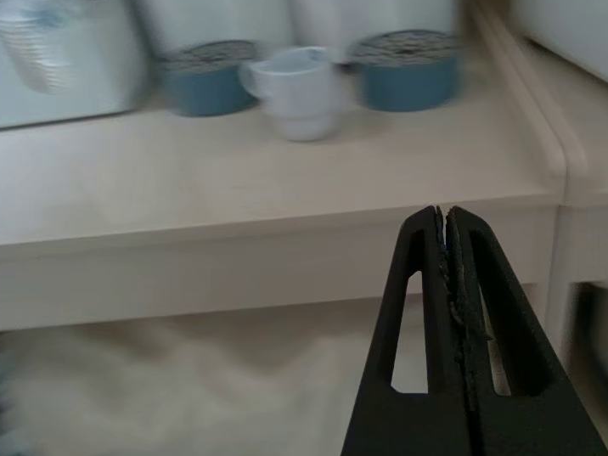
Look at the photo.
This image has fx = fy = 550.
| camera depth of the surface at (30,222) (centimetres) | 52.0 |
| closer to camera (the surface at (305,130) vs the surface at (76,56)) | surface at (305,130) |
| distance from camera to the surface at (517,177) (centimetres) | 43.4 |
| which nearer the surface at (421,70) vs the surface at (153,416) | surface at (421,70) |
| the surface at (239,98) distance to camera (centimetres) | 64.4 |
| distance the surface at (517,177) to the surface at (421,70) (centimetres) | 17.2 |
